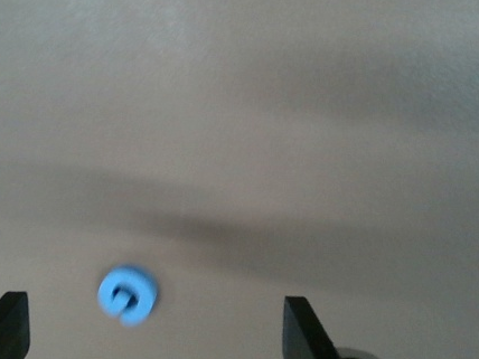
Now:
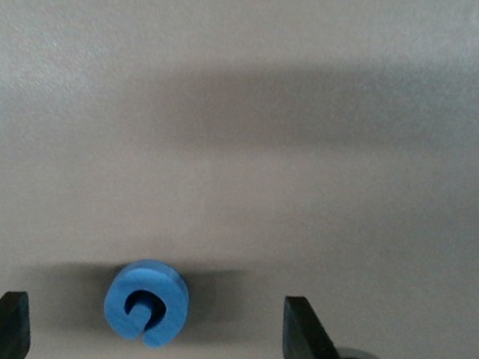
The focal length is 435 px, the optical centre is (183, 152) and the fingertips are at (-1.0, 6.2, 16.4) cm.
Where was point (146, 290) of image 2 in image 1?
[129, 285]
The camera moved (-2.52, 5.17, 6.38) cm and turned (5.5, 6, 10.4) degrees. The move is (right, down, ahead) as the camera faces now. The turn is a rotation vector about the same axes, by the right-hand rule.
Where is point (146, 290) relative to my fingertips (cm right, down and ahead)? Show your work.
Same point in image 1: (129, 285)
Lens distortion: small
Corrected for the turn = (129, 285) rotated by (-5.5, -6, -10.4) degrees = (110, 347)
Disparity in y = 347 - 290 = 57 px
Pixels from centre = 347 - 152 = 195 px
Depth = (focal length × move down - pixels from centre × move ahead) / disparity = (435 × 5.17 - 195 × 6.38) / 57 = (2248.95 - 1244.1) / 57 = 1004.85 / 57 = 17.6 cm
Right of the camera = (x - centre x) × depth / focal length = (146 - 183) × 17.6 / 435 = -1.5 cm
Down from the camera = (y - centre y) × depth / focal length = (290 - 152) × 17.6 / 435 = 5.6 cm
From the fingertips = (right, down, depth) - fingertips = (-1.5, 5.6, 17.6) - (-1.0, 6.2, 16.4) = (-0.5, -0.6, 1.2) cm
Between the fingers? maybe
